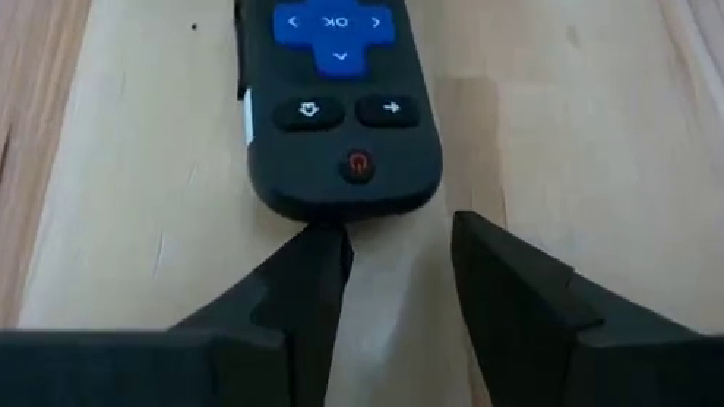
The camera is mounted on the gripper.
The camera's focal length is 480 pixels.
What is the fingertip distance to the black remote near 341,131 (cm)? Answer in a sentence.
The black remote near 341,131 is 2.8 cm away.

